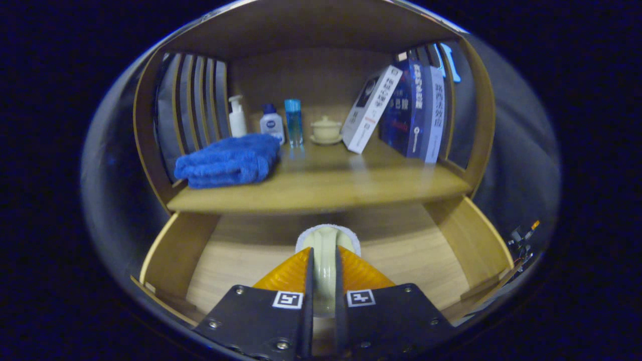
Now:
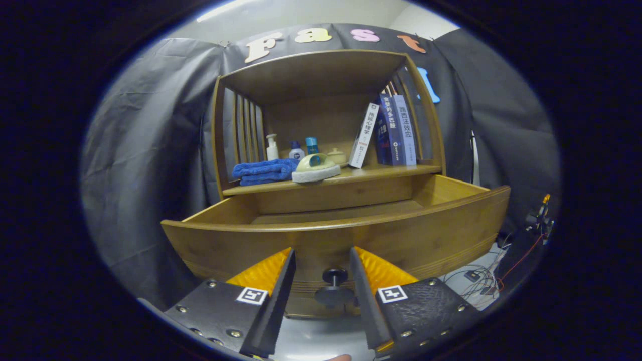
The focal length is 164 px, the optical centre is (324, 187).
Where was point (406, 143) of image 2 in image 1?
[432, 134]
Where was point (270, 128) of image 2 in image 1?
[236, 86]
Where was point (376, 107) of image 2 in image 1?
[398, 73]
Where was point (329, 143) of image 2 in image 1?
[316, 105]
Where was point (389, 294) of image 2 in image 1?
on the gripper
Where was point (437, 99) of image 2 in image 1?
[457, 78]
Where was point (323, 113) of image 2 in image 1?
[313, 66]
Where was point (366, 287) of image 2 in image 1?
on the gripper
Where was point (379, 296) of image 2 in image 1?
on the gripper
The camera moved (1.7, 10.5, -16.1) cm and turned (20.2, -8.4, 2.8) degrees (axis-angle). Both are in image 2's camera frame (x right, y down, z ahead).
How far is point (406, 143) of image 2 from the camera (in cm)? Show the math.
Same point in image 1: (432, 134)
Lens distortion: too large to triangulate
Depth ≈ 42.1 cm
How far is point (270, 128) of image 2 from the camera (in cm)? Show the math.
Same point in image 1: (236, 86)
Lens distortion: too large to triangulate
Depth ≈ 66.1 cm
